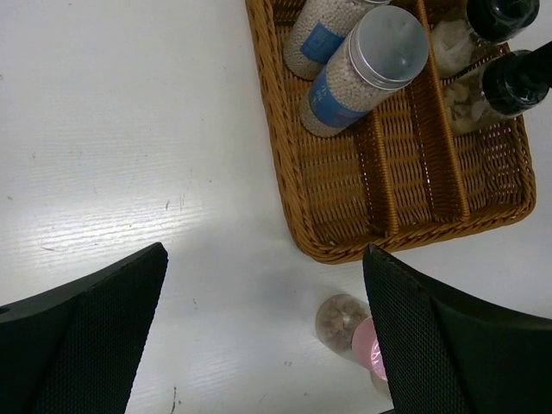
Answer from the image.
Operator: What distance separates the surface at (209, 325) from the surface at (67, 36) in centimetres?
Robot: 32.1 centimetres.
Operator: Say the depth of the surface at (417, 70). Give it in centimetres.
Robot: 24.4 centimetres.
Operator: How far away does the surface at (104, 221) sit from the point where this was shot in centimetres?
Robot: 32.9 centimetres.
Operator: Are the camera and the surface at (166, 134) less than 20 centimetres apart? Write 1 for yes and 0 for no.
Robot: 0
